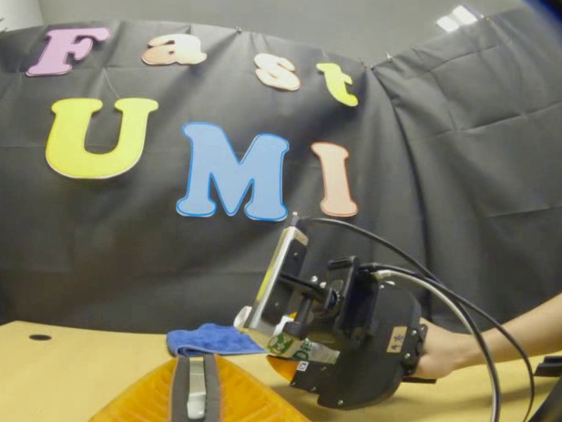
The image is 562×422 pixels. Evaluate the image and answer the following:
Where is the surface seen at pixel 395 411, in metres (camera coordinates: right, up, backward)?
(0.190, -0.295, -0.289)

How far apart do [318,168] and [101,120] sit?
74.5 cm

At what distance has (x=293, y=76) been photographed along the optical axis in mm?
1100

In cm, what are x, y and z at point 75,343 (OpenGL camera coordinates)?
(-45.6, -35.1, -48.9)

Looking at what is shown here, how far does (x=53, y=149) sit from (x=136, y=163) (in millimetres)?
277

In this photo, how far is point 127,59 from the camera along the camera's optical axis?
2.755 ft

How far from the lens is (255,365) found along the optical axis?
1.698ft

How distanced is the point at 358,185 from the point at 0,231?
4.009 ft

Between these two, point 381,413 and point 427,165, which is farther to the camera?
point 427,165

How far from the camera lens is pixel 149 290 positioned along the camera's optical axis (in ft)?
2.371

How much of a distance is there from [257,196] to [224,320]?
1.430 feet

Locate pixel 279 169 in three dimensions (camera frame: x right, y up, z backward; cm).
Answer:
(-0.2, 15.5, -96.1)

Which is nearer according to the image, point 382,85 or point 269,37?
point 269,37

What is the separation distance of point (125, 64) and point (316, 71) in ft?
2.579

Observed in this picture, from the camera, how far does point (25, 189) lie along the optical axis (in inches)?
24.13

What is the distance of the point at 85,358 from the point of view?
0.413 meters

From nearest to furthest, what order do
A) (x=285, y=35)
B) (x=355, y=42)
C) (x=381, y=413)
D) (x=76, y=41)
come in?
1. (x=381, y=413)
2. (x=76, y=41)
3. (x=285, y=35)
4. (x=355, y=42)

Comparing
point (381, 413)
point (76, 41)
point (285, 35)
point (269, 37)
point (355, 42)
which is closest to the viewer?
point (381, 413)

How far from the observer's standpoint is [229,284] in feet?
2.683

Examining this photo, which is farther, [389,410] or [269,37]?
[269,37]

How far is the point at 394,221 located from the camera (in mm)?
1055

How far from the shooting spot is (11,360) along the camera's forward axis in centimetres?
28.9

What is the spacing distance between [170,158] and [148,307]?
50.3 centimetres
